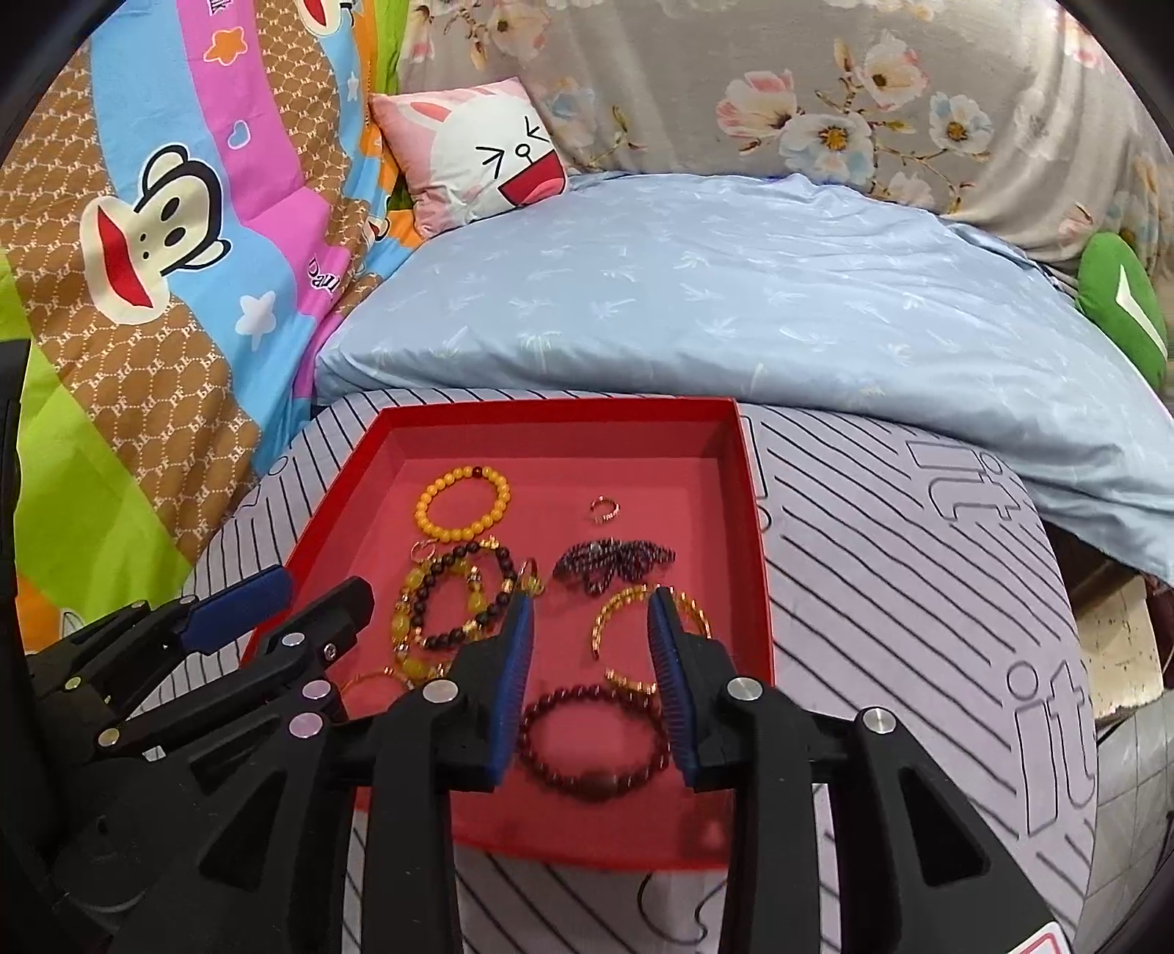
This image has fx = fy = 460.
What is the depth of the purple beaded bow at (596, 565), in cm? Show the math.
True span ≈ 5.8 cm
Edges: (558, 578), (660, 546)
Span in the image = √((660 - 558)² + (578 - 546)²) = 107 px
Depth = focal length × true span / span in the image = 460 × 5.8 / 107 = 24.9 cm
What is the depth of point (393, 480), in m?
0.316
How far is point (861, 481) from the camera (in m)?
0.267
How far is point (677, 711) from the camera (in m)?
0.077
